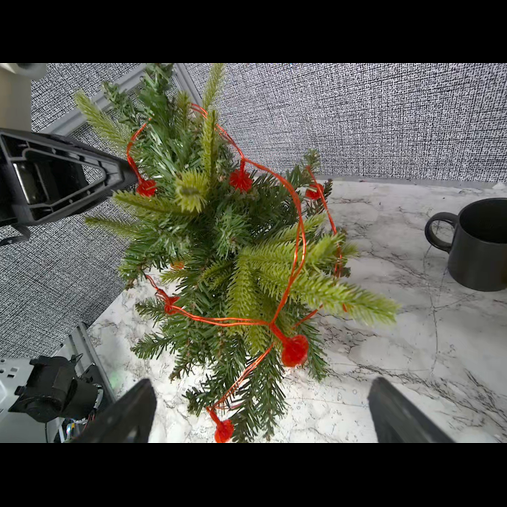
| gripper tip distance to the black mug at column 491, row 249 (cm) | 34.6 |
